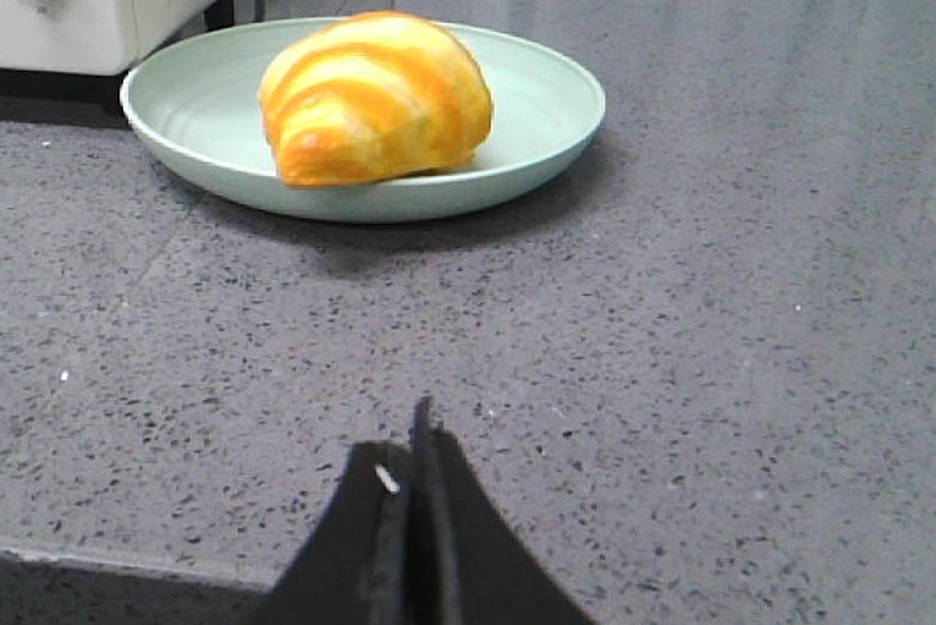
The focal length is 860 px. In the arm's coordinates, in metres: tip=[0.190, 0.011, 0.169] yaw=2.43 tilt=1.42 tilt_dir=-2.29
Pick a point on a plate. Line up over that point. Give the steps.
Plate: at (539, 87)
Where the gripper would land: below the picture
Error right in the picture ≈ 0.066 m
Error up in the picture ≈ 0.302 m
Picture right, in the arm's axes = (cos(yaw), sin(yaw)) = (cos(2.43), sin(2.43)) = (-0.757, 0.653)
Picture up, in the arm's axes = (-sin(yaw), cos(yaw)) = (-0.653, -0.757)
Move = error right · picture right + error up · picture up = 0.066 · (-0.757, 0.653) + 0.302 · (-0.653, -0.757) = (-0.247, -0.186) m
New position = tip + move = (0.190, 0.011) + (-0.247, -0.186) = (-0.057, -0.175) m
Distance to move = √((-0.247)² + (-0.186)²) = 0.309 m
Lined up before the move (within 0.02 m)? 0.309 ≥ 0.02, so no
